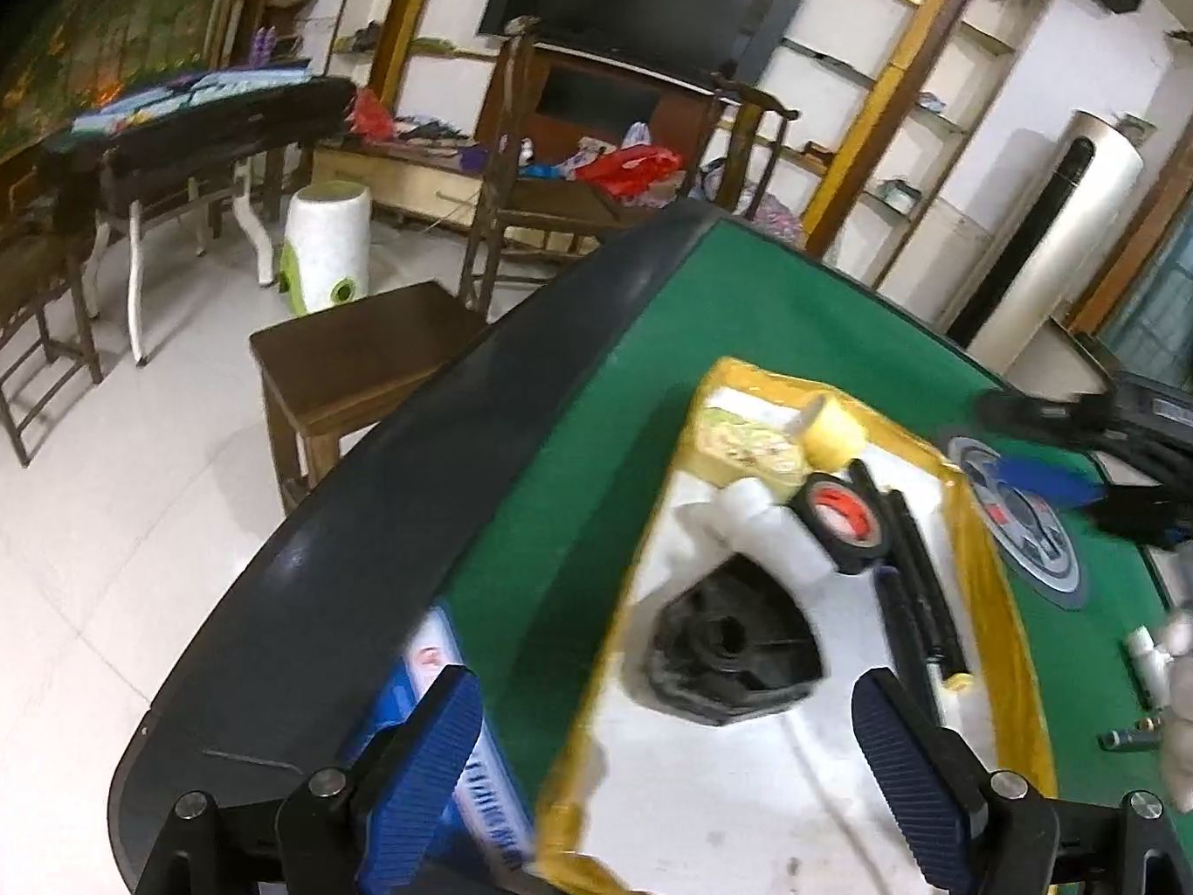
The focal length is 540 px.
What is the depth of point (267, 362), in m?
0.570
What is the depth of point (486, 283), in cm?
131.7
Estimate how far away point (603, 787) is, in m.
0.157
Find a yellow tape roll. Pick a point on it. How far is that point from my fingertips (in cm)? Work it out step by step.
Where the fingertips would meet: pixel (665, 662), depth ~ 13.1 cm
Yellow tape roll: pixel (828, 432), depth ~ 29.8 cm
Forward = object depth - fingertip depth = 29.8 - 13.1 = 16.7 cm
Right of the fingertips ~ 9.4 cm
Down from the fingertips ~ -8.8 cm
Straight-line distance = sqrt(forward**2 + right**2 + down**2) = sqrt(16.7**2 + 9.4**2 + (-8.8)**2) = 21.1 cm
